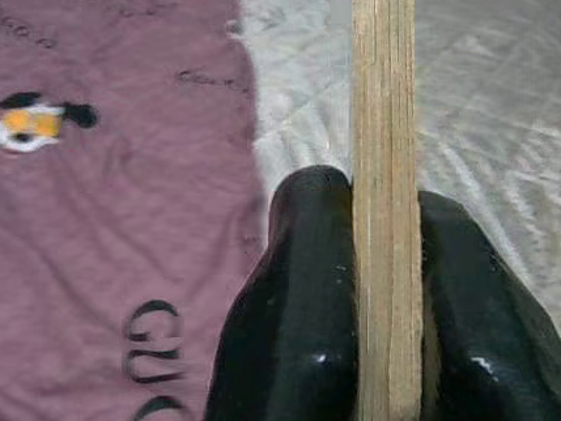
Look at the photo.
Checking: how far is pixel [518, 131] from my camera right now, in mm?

699 mm.

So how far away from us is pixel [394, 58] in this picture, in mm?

78 mm.

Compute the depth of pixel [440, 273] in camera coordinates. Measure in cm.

6.6 cm.

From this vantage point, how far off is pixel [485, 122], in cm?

71.3 cm.

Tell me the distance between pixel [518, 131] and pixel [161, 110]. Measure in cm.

47.6 cm.

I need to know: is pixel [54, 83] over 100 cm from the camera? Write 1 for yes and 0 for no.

0

